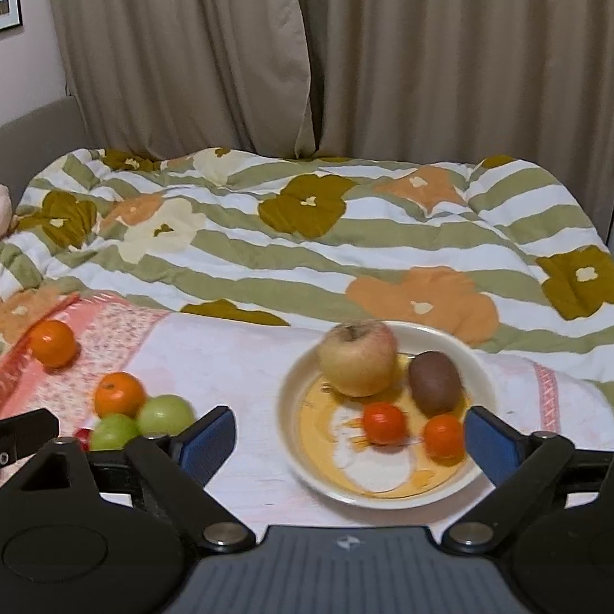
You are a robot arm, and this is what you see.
Seen from the camera, which is farther off, the partly hidden small red tomato near <385, 427> or the striped quilt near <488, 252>?
The striped quilt is the more distant one.
In the real world, how wide is the partly hidden small red tomato near <385, 427>? In mm, please.
About 36 mm.
